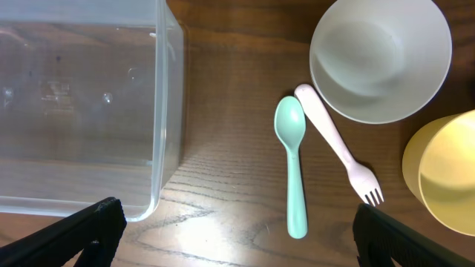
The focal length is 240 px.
Quick sanity check: is the yellow bowl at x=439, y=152 closer than 15 centimetres to the end effector tips?
Answer:
nope
Need the left-right offset of the teal spoon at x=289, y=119 wrt the fingertips.
Answer:
right 5.8 centimetres
By how much should the gripper move forward to bring its tips level with the teal spoon?
Answer:
about 17.1 centimetres
